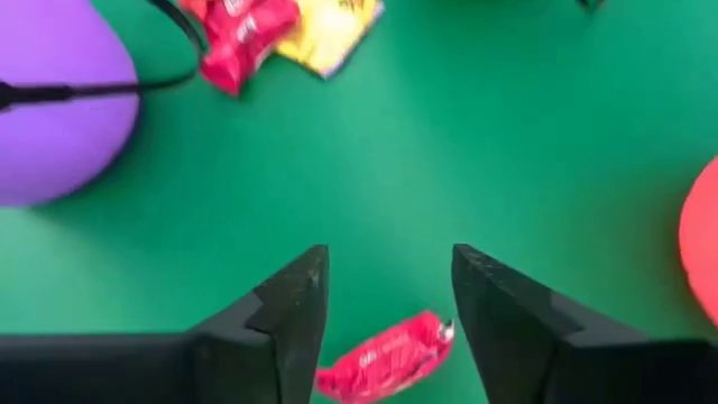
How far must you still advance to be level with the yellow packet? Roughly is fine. 8 inches.
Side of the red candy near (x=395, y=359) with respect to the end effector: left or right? Right.
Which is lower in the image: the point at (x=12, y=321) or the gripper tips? The point at (x=12, y=321).
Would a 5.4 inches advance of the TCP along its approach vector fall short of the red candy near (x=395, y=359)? No.
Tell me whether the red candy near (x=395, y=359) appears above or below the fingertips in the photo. Below.
